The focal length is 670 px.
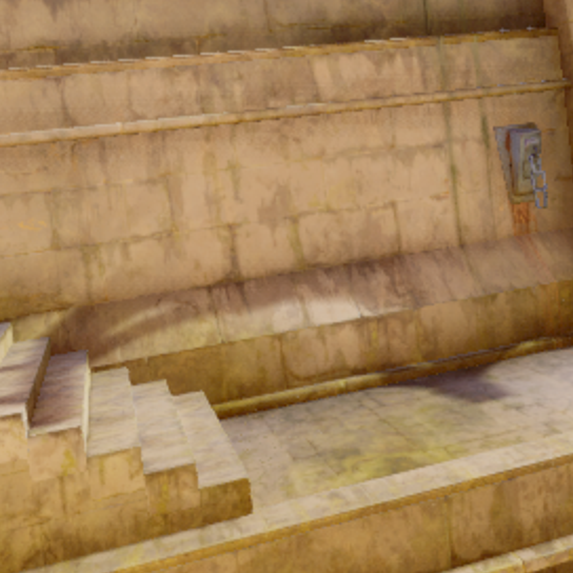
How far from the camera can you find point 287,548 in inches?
195

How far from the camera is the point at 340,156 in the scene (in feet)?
25.0

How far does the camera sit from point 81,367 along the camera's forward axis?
20.2ft

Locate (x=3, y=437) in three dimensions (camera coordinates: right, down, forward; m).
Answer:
(-1.84, 0.94, 4.48)

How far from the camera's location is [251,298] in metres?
7.41

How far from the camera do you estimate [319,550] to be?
16.4 ft

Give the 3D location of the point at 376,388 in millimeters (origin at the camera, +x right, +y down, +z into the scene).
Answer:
(955, 1041, 7473)

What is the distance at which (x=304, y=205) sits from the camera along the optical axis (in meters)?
7.58

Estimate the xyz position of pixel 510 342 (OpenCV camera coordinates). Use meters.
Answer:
(2.59, 0.59, 8.03)

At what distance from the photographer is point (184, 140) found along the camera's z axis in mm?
7121

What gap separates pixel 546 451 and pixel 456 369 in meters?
2.34

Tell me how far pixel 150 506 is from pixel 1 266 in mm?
3271

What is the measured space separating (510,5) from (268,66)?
11.0 feet

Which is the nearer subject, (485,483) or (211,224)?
(485,483)

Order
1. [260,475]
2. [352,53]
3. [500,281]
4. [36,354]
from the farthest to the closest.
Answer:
[500,281] > [352,53] > [36,354] > [260,475]

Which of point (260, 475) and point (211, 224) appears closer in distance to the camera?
point (260, 475)

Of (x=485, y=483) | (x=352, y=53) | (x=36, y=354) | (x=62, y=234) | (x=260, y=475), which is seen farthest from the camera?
(x=352, y=53)

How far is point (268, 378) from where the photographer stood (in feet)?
23.9

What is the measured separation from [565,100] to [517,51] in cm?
89

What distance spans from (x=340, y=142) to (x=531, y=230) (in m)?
2.72

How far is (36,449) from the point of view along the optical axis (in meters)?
4.56

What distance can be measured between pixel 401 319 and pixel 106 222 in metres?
3.38

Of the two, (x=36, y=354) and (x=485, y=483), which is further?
(x=36, y=354)
